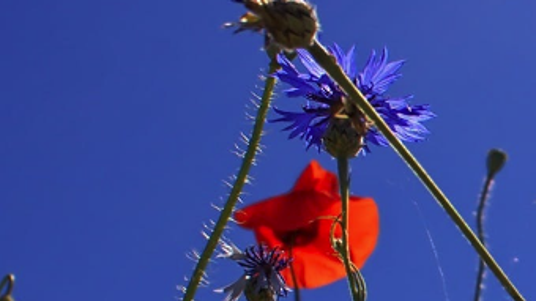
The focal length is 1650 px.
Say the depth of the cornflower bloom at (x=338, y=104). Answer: About 0.480 m.
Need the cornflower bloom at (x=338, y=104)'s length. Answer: About 0.044 m.
